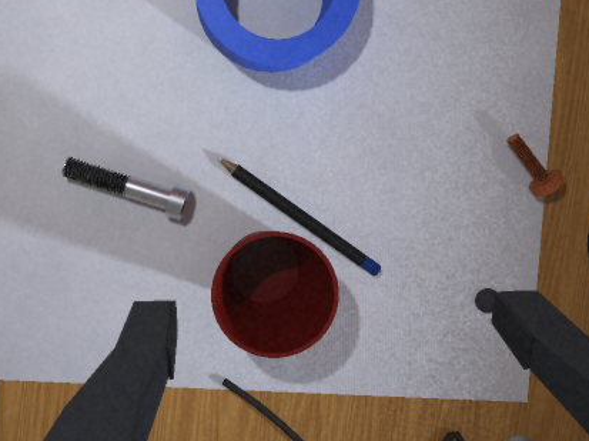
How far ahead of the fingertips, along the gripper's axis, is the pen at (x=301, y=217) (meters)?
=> About 0.279 meters.
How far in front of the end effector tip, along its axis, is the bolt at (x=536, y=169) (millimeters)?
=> About 285 millimeters.
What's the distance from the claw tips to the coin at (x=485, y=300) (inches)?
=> About 14.3 inches.
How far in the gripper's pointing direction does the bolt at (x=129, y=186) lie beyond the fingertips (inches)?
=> About 10.8 inches.
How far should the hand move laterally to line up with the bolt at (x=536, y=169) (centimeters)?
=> Right 20.4 centimeters.
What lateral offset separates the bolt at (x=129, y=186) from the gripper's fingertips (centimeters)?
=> Left 9.1 centimeters.
